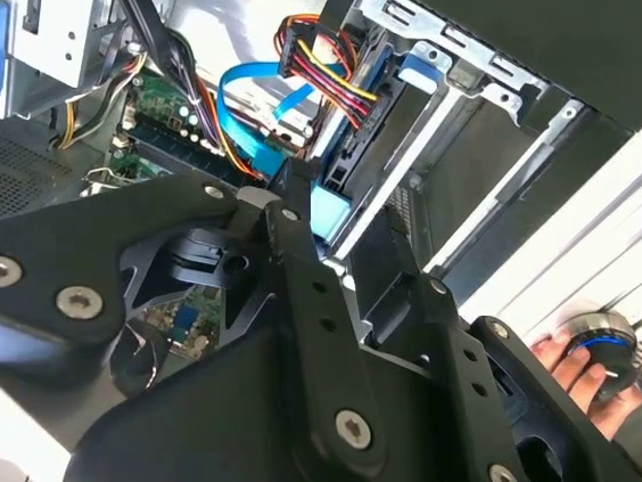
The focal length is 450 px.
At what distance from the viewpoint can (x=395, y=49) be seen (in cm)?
18.8

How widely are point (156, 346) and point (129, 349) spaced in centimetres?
2.7

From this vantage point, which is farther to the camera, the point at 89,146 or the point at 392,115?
the point at 89,146

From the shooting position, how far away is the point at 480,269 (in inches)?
8.73

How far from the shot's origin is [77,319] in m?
0.065

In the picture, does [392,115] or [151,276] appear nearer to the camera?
[151,276]

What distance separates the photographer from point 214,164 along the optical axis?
14.36 inches

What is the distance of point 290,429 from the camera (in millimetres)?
68

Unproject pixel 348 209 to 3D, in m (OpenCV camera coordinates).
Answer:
(0.014, -0.016, 0.230)

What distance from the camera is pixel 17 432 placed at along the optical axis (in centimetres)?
6.2

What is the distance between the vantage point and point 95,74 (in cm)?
28.4

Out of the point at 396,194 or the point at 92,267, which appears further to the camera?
the point at 396,194

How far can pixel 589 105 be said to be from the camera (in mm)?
173

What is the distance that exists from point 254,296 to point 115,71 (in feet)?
0.884

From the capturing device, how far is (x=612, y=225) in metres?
0.390

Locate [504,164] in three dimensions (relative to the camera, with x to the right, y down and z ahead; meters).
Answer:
(0.085, -0.035, 0.209)

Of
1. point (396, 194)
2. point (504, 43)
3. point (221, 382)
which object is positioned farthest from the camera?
point (396, 194)

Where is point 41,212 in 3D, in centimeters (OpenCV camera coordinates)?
(-5.0, -0.5, 7.9)

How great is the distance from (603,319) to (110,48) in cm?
47.7

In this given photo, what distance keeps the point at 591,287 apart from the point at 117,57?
1.478 feet

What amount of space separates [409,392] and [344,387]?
0.072 ft

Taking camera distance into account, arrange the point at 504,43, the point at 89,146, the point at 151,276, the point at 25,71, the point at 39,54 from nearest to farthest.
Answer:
the point at 151,276
the point at 504,43
the point at 39,54
the point at 25,71
the point at 89,146

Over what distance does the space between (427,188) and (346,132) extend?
164mm
